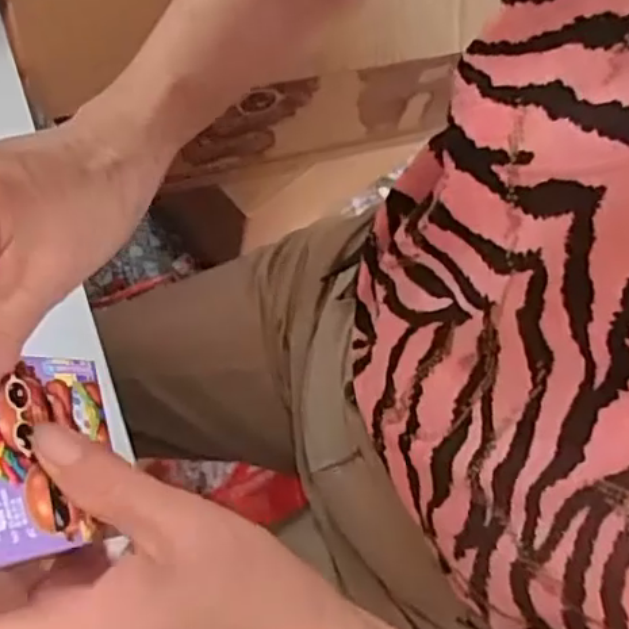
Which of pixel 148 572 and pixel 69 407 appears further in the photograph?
pixel 69 407

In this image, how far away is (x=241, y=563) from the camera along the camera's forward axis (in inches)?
9.49

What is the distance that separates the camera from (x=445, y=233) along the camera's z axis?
12.94 inches

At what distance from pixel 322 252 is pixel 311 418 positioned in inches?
5.62

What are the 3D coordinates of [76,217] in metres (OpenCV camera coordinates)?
(-0.077, -0.031, 0.234)

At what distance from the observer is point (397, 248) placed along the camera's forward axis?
0.398m

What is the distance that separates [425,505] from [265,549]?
14.5cm

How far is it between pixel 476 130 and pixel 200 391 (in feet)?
1.069

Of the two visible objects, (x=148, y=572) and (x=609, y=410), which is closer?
(x=148, y=572)

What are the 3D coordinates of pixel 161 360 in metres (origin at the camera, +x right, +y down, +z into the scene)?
(-0.116, 0.034, 0.550)

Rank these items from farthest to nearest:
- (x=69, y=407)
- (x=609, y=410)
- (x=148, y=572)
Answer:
(x=609, y=410)
(x=69, y=407)
(x=148, y=572)

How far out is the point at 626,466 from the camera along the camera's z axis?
274 millimetres

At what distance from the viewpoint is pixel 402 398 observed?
38.3cm

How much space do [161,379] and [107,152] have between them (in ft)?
1.085

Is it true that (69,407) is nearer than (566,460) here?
Yes

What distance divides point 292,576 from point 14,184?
15.4 cm

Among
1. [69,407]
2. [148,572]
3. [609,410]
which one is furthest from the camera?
[609,410]

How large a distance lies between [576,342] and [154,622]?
17.8cm

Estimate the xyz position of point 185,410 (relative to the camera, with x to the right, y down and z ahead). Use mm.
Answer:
(-100, 73, 566)

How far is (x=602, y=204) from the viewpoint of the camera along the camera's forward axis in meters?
0.258

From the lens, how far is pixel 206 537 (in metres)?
0.240

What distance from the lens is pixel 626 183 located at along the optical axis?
249 millimetres

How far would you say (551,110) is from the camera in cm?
27.3
